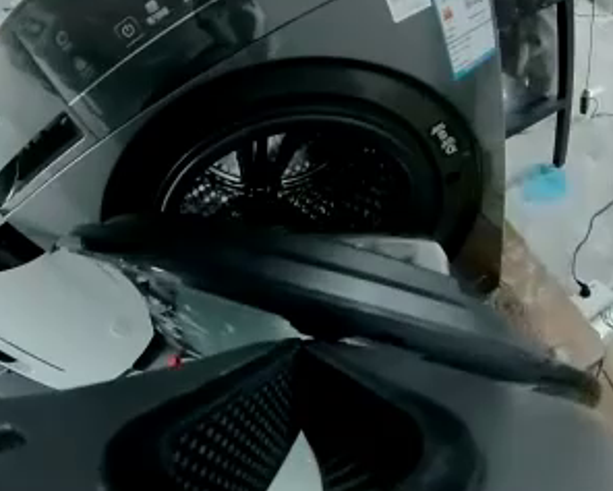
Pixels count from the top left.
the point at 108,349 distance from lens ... 67.6 cm
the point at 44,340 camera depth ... 58.4 cm
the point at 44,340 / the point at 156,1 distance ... 74.4 cm
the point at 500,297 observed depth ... 65.3 cm
